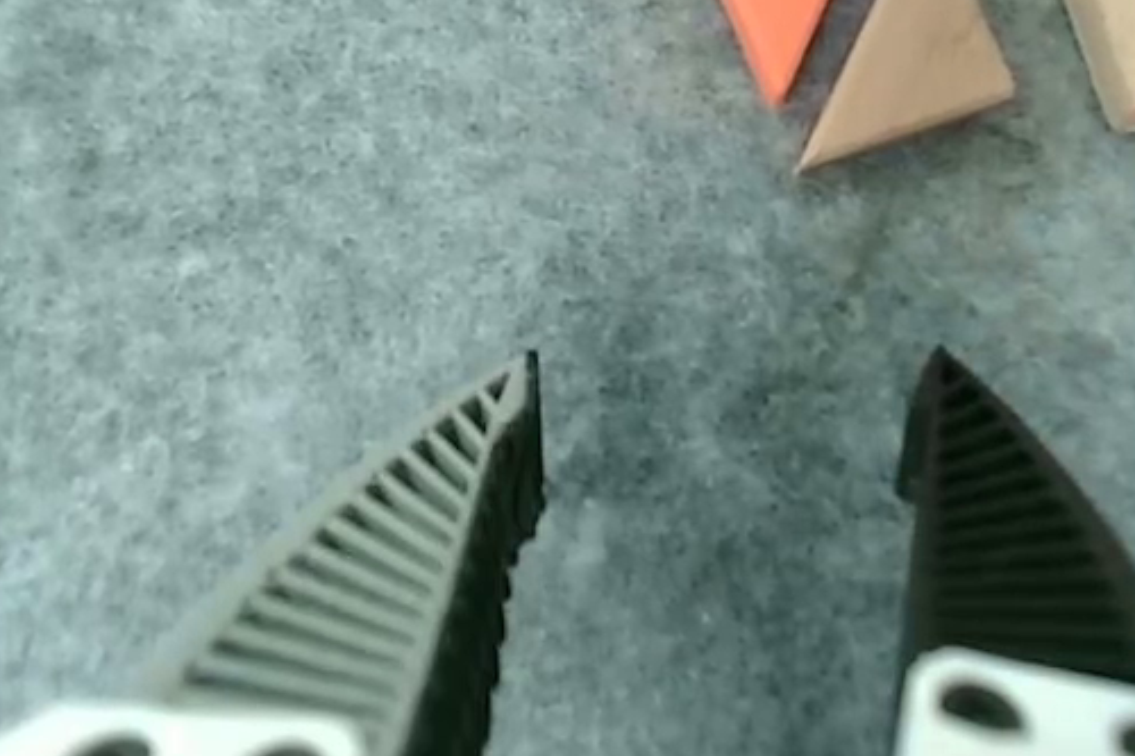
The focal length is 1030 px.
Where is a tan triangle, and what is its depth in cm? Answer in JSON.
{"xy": [911, 55], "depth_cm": 14.2}
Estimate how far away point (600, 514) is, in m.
0.132
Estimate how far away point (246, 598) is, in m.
0.086
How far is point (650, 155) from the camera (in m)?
0.145
